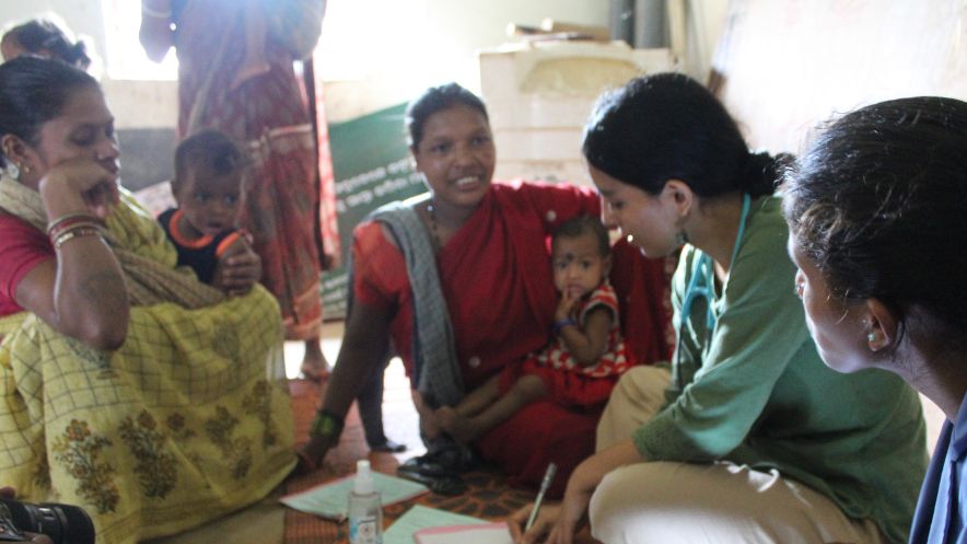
Query: Which is farther out, the woman in red sari @ column 467, row 294 or the blue pen @ column 542, row 494? Tell me briefly.
Result: The woman in red sari is deeper.
